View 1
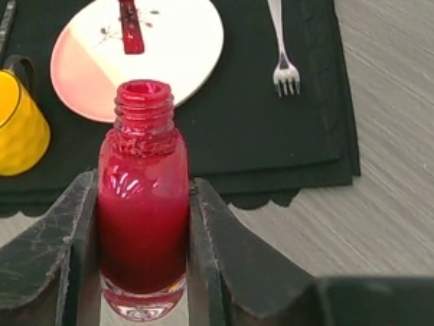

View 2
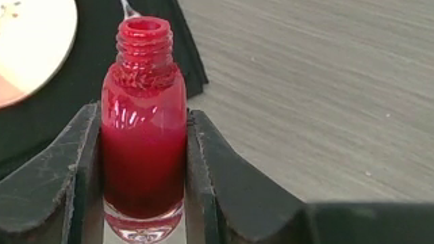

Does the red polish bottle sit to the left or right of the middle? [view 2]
left

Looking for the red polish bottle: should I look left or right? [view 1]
left

